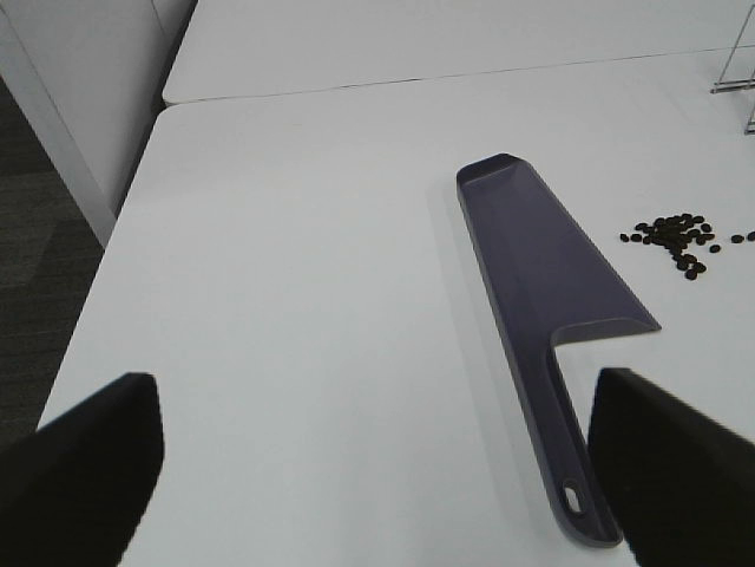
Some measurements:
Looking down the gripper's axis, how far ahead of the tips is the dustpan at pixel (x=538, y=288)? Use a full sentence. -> In the gripper's forward direction, the gap from the tips to the dustpan at pixel (x=538, y=288) measures 33.0 cm.
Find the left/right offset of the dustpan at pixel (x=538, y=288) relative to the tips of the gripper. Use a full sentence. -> The side-to-side move that centers the gripper on the dustpan at pixel (x=538, y=288) is 13.7 cm right.
